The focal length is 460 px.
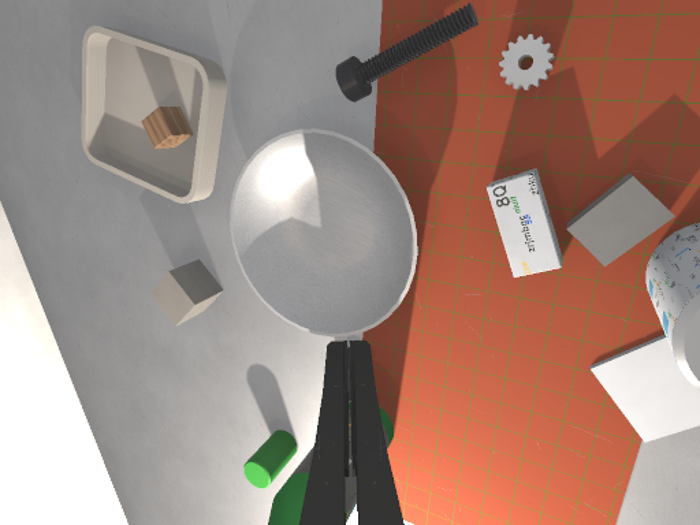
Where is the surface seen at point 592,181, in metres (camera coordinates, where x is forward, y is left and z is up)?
(0.316, -0.167, 0.056)

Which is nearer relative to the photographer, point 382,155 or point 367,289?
point 382,155

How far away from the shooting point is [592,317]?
34.1 cm

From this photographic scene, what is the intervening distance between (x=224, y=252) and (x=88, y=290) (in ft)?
0.812

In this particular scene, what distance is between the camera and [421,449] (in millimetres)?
442

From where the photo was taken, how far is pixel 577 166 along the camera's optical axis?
317 millimetres

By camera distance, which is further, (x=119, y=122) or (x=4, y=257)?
(x=4, y=257)

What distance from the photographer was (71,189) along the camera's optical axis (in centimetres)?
55.5

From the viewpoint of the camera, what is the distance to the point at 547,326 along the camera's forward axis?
35.7 cm

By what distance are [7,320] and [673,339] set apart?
2.406ft

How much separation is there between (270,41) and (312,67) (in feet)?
0.151

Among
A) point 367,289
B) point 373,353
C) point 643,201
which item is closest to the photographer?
point 643,201

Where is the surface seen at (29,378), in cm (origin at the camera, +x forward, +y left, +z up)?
(63.1, 44.1, -15.9)

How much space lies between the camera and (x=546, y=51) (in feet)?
0.966

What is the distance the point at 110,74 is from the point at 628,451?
58.8cm

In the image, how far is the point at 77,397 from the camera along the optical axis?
0.684m

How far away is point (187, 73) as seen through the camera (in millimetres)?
431
